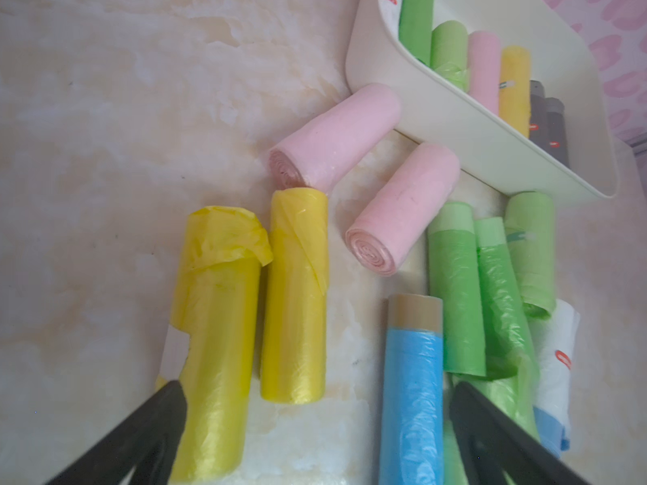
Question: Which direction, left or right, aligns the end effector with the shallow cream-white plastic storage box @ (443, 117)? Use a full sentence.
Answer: Compared with the jaws, the shallow cream-white plastic storage box @ (443, 117) is off to the right.

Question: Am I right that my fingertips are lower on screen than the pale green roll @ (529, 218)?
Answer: Yes.

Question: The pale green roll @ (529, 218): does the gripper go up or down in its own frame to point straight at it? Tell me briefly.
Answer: The gripper should go down.

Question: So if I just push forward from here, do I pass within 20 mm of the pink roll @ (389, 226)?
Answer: No.

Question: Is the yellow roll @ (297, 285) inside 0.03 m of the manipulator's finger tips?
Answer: No.

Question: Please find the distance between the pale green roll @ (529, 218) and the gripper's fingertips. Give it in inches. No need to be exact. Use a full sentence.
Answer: The pale green roll @ (529, 218) lies roughly 13 in from the fingertips.

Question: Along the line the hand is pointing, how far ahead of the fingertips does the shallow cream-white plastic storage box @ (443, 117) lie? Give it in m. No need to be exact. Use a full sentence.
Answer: The axial distance from the jaws to the shallow cream-white plastic storage box @ (443, 117) is 0.22 m.

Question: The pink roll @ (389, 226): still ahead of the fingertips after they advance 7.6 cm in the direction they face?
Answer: Yes.

